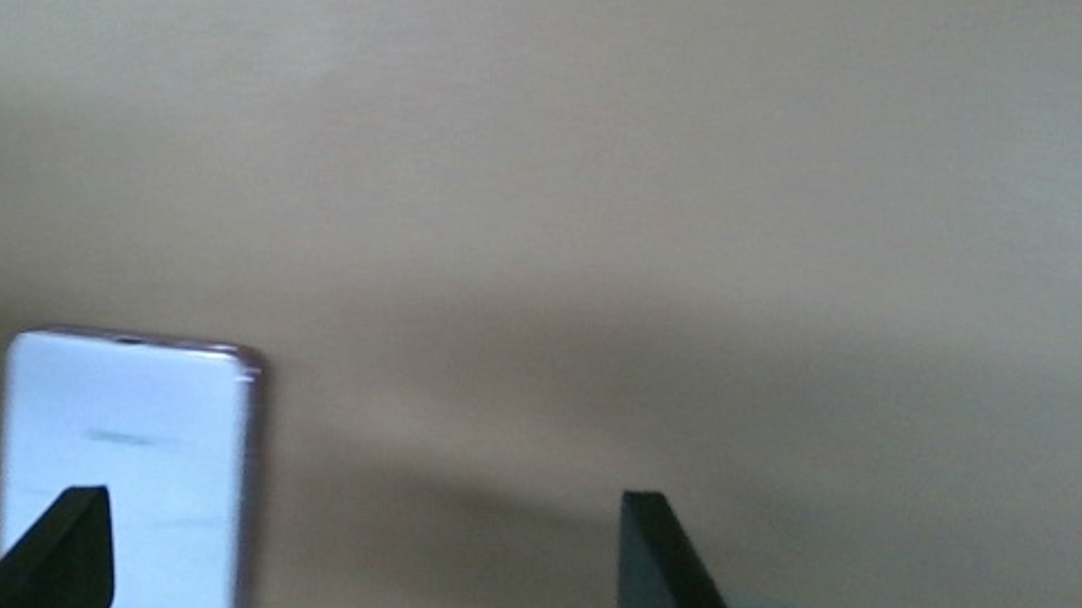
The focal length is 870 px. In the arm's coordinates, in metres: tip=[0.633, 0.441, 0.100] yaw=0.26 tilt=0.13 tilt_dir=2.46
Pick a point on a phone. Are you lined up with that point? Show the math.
Phone: pixel (141, 416)
Going straight down, the gripper lands at: (420, 389)
Gap right in the image: about -0.081 m
Gap up in the image: about -0.004 m
Image right, in the arm's axes = (cos(yaw), sin(yaw)) = (cos(0.26), sin(0.26)) = (0.966, 0.257)
Image up, in the arm's axes = (-sin(yaw), cos(yaw)) = (-0.257, 0.966)
Move = gap right * image right + gap up * image up = -0.081 * (0.966, 0.257) + (-0.004) * (-0.257, 0.966) = (-0.077, -0.025) m
Target = tip + move = (0.633, 0.441) + (-0.077, -0.025) = (0.556, 0.416) m
Length of the move = sqrt((-0.077)^2 + (-0.025)^2) = 0.081 m
Lined up (within 0.02 m)? 0.081 >= 0.02, so no
